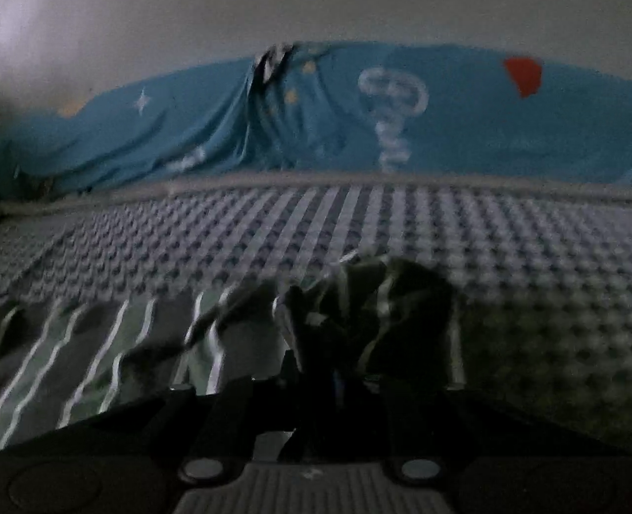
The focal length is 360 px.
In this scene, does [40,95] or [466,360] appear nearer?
[466,360]

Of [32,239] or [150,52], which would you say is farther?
[150,52]

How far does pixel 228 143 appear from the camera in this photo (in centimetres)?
45.3

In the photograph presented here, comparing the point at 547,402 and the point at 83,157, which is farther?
the point at 83,157

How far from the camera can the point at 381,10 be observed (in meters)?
0.429

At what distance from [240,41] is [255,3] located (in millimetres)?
66

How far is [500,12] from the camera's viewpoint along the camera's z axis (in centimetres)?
39.1

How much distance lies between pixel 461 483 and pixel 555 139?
0.462 meters

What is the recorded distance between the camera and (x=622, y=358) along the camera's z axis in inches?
6.75

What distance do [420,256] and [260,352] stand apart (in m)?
0.154

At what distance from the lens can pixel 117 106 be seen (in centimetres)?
48.0

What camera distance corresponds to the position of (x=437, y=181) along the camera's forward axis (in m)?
0.399

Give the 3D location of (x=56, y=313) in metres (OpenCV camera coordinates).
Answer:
(-0.219, 0.045, 0.254)

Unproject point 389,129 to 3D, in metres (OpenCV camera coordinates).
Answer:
(0.087, -0.151, 0.415)

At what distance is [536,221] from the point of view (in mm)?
316

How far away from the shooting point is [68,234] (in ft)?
1.351

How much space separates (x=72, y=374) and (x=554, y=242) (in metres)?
0.403
